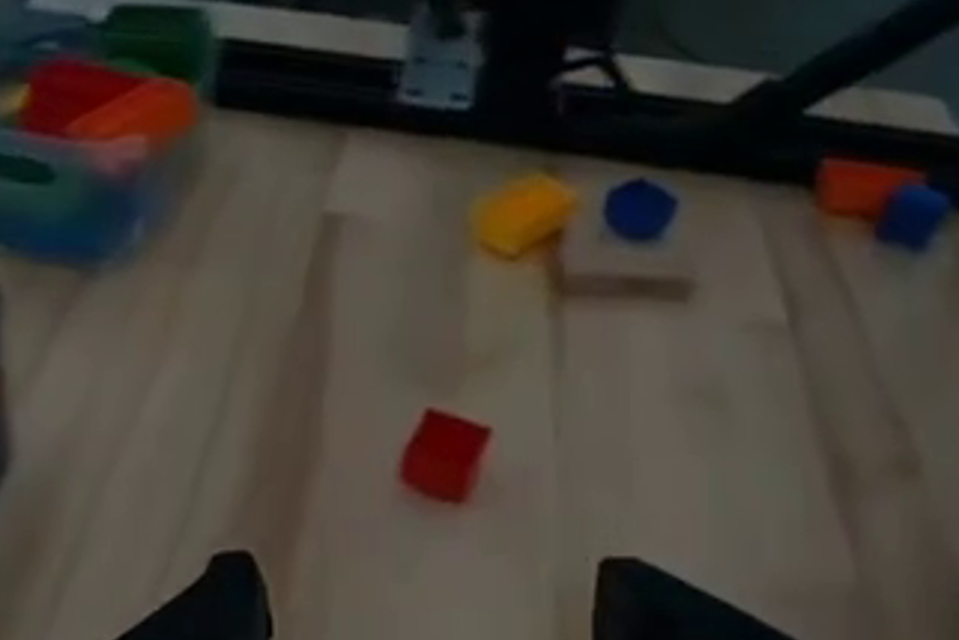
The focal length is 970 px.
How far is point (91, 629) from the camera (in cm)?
37.4
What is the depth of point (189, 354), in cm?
49.5
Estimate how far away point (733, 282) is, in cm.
57.9
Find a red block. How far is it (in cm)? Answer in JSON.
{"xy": [452, 441], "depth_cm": 43.0}
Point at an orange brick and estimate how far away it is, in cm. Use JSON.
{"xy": [858, 186], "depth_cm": 64.1}
